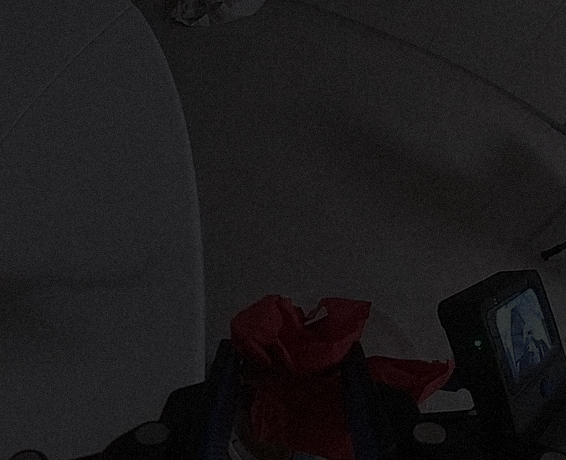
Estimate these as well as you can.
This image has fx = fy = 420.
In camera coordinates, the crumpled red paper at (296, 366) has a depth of 0.100 metres.
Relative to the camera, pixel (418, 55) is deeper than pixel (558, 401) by 1.501 metres.
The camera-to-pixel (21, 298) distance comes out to 0.208 metres.
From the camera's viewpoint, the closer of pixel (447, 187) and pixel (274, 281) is pixel (274, 281).
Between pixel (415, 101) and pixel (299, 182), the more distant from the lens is pixel (415, 101).
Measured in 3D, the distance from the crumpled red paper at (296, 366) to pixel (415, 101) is 1.582 metres.
